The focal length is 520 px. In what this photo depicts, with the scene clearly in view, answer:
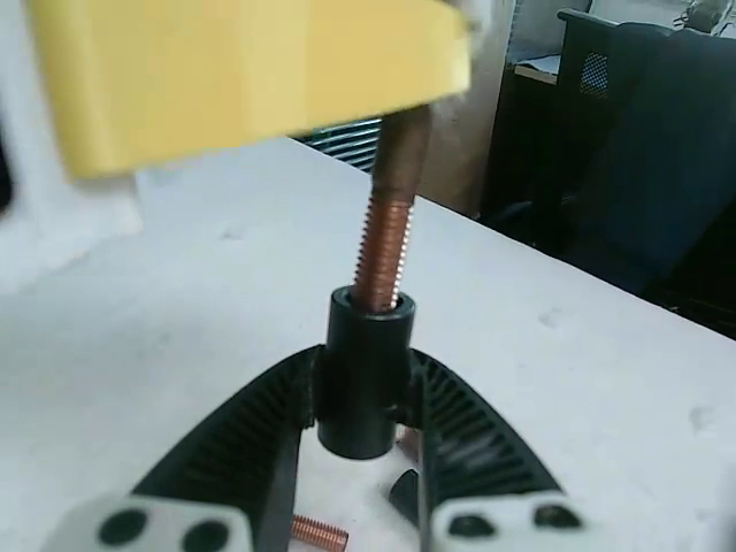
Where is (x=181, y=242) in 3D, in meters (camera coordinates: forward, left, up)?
(0.391, 0.136, 0.019)

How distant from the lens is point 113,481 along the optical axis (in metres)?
0.23

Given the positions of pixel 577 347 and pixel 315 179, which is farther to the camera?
pixel 315 179

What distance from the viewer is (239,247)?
396 millimetres

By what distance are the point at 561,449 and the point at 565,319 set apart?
0.397 feet

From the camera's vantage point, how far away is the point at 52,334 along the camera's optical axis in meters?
0.29

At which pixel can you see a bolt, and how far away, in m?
(316, 531), 0.208 m

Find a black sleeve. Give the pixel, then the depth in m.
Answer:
[365,374], 0.111 m

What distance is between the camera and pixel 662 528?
24.4cm

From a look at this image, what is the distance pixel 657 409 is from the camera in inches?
12.22

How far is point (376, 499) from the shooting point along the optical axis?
237mm

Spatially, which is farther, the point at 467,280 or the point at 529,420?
the point at 467,280

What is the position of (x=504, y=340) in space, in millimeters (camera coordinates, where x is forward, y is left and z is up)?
(345, -93, -48)

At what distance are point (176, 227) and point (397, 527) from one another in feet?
0.92

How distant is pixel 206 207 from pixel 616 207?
13.74 inches

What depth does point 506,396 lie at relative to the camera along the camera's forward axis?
303 millimetres

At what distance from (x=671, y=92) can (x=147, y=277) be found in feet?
1.34

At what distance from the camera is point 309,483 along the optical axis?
0.24 metres

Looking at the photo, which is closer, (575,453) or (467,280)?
(575,453)
